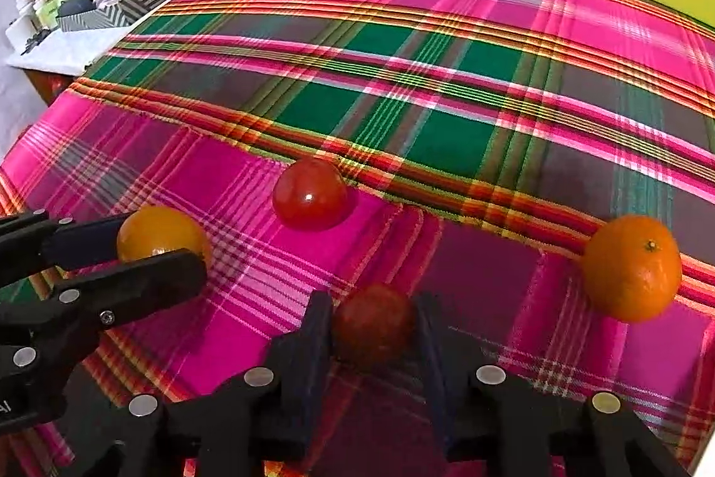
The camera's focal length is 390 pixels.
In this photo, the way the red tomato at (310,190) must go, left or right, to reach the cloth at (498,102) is right.
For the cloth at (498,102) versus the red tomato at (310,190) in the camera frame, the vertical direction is up.
